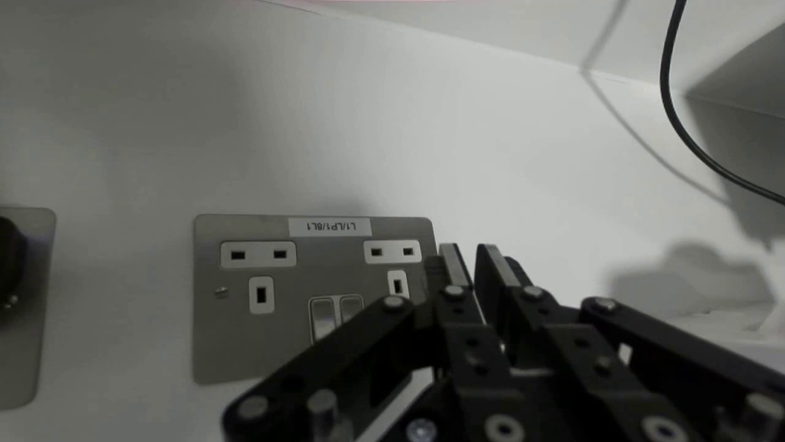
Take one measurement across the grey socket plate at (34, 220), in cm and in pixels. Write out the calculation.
Real size: about 8.5 cm
Edge pixels: (27, 208), (27, 403)
Size in the image = 403 - 208 = 195 px
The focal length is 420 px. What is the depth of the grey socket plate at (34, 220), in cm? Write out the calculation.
Distance = focal length * real size / size in the image = 420 * 8.5 / 195 = 18.3 cm
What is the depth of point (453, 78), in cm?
34.1
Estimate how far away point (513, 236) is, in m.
0.309
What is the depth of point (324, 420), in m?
0.082
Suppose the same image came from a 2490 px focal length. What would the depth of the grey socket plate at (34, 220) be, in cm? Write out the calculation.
Distance = focal length * real size / size in the image = 2490 * 8.5 / 195 = 108.5 cm
